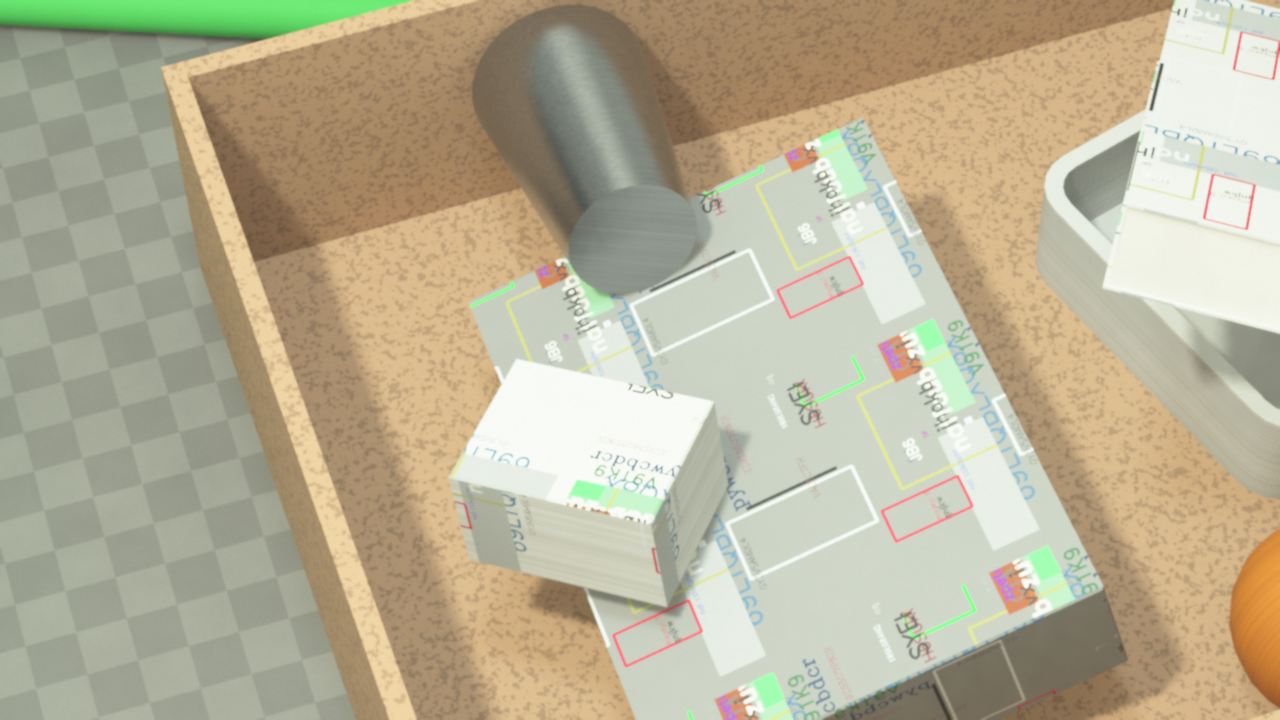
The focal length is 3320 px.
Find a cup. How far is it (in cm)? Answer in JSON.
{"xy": [588, 144], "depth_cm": 121.8}
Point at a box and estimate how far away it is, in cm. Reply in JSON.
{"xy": [833, 465], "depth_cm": 117.2}
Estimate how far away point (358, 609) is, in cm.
109.8
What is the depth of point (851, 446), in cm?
117.4
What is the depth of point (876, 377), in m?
1.186
